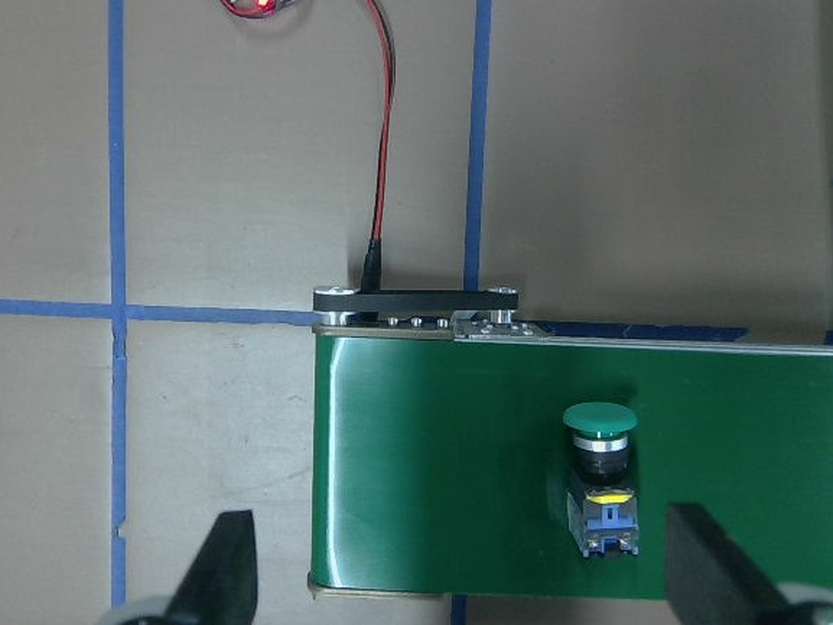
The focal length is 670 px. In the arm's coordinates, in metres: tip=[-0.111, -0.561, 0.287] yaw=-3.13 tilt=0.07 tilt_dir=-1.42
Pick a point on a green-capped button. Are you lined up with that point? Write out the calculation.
Green-capped button: pixel (595, 419)
Going straight down, the gripper lands at: (431, 364)
Offset right in the image ≈ 0.089 m
Offset up in the image ≈ -0.030 m
Image right, in the arm's axes = (cos(yaw), sin(yaw)) = (cos(-3.13), sin(-3.13)) = (-1.000, -0.012)
Image up, in the arm's axes = (-sin(yaw), cos(yaw)) = (0.012, -1.000)
Move = offset right · image right + offset up · image up = 0.089 · (-1.000, -0.012) + (-0.030) · (0.012, -1.000) = (-0.089, 0.029) m
Goal = tip + move = (-0.111, -0.561) + (-0.089, 0.029) = (-0.200, -0.532) m
Distance to move = √((-0.089)² + 0.029²) = 0.094 m
Lined up (within 0.02 m)? 0.094 ≥ 0.02, so no
